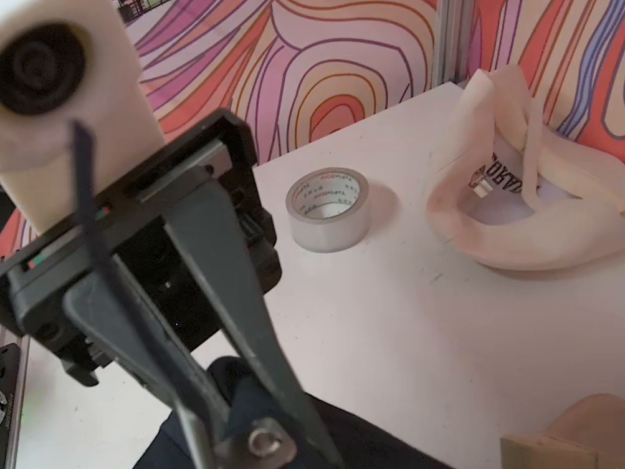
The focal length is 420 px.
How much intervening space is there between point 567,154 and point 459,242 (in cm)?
19.5

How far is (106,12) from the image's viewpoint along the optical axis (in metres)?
0.074

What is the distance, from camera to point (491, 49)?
700 millimetres

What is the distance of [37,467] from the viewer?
0.370 meters

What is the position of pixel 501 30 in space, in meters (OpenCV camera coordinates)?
(0.239, -0.250, 0.672)

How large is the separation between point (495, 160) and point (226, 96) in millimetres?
370

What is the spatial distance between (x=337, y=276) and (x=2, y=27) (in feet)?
1.475

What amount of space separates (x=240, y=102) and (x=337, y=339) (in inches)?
15.53

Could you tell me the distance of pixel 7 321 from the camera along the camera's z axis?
0.394 feet

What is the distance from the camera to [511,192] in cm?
52.6

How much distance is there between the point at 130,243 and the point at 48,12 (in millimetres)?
68

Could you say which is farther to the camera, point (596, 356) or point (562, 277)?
point (562, 277)

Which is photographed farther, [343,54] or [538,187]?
[343,54]

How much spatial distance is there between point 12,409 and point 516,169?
63.7 cm

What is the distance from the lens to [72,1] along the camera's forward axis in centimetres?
6.7

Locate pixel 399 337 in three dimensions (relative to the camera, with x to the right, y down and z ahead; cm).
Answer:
(8.0, 9.6, 43.3)

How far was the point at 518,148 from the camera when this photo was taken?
539 mm

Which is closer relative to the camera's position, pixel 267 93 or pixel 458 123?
pixel 458 123

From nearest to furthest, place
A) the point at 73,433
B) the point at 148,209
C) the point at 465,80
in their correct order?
the point at 148,209 < the point at 73,433 < the point at 465,80

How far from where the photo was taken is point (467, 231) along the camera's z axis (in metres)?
0.475

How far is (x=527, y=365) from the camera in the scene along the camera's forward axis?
40.1cm

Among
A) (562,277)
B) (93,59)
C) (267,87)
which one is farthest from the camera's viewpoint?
(267,87)

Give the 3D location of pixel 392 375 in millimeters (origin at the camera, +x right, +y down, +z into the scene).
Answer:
(70, 123, 406)
